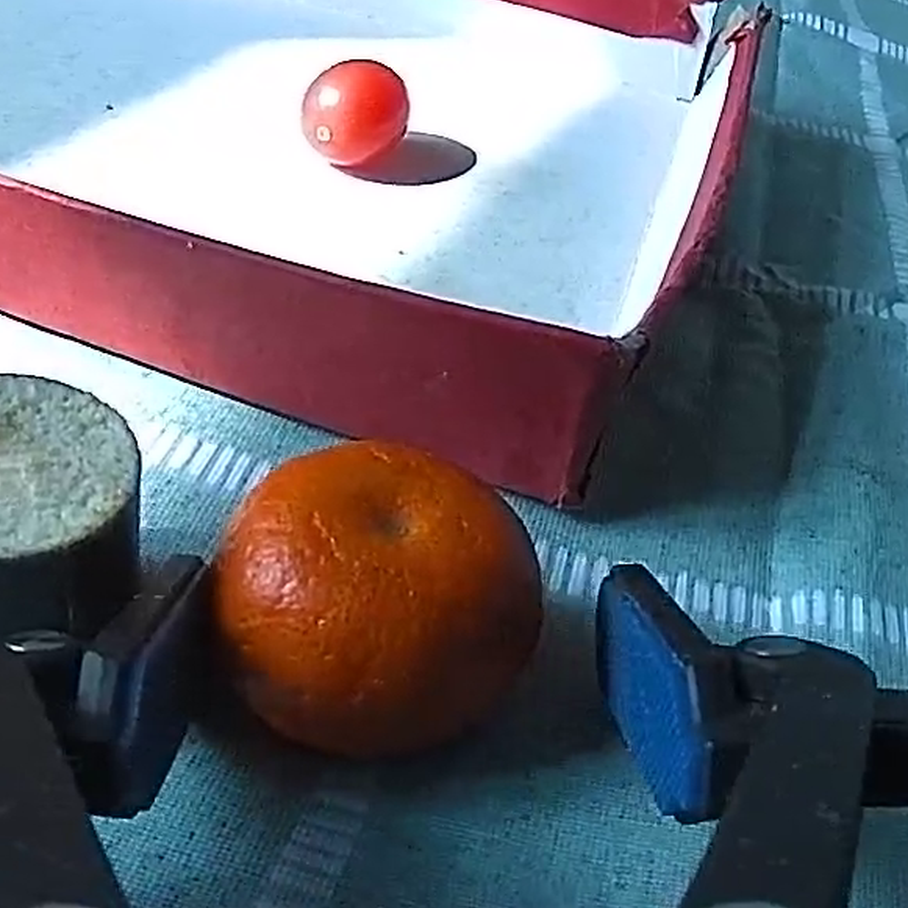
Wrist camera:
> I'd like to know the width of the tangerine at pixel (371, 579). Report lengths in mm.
41 millimeters
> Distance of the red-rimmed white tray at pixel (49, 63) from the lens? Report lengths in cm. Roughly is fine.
31 centimeters
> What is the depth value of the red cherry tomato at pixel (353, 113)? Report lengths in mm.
269 millimeters
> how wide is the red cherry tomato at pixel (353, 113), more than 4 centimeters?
No
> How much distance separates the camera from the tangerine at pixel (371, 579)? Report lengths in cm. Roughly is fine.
14 centimeters
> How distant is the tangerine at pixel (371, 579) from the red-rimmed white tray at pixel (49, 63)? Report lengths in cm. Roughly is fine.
21 centimeters
